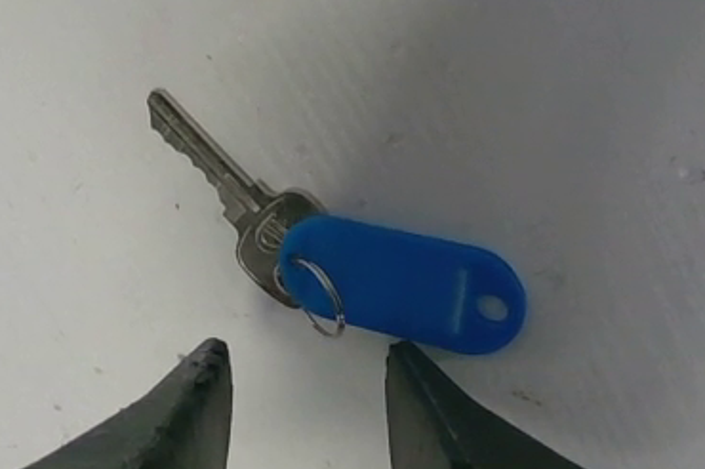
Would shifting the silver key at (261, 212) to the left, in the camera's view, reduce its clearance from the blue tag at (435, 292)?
no

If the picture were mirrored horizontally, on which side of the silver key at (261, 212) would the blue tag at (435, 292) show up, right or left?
left

